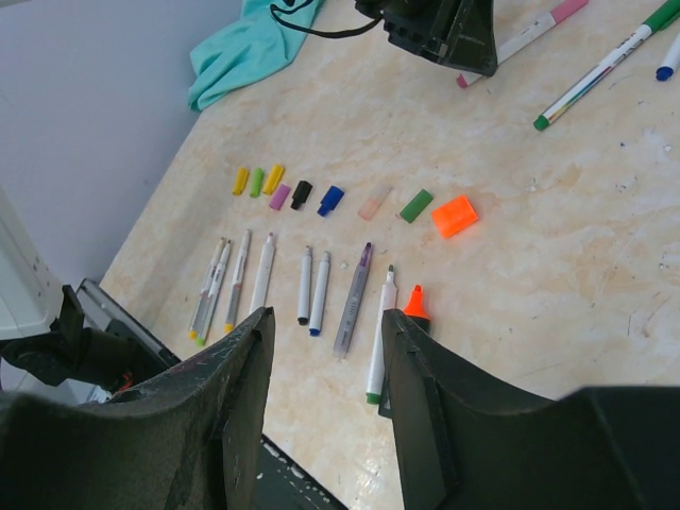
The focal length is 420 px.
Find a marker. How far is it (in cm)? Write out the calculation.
Location: (343, 339)
Edges: (338, 356), (370, 242)
Apparent size = √((370 − 338)² + (356 − 242)²) = 118 px
True size ≈ 10.4 cm
Distance = focal length × true size / apparent size = 420 × 10.4 / 118 = 37.0 cm
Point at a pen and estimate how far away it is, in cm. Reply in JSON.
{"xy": [237, 281], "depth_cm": 46.6}
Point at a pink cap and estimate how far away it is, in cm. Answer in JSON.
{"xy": [563, 15], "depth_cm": 36.2}
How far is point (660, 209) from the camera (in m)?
0.25
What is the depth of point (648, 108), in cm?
28.3
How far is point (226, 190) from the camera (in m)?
0.59
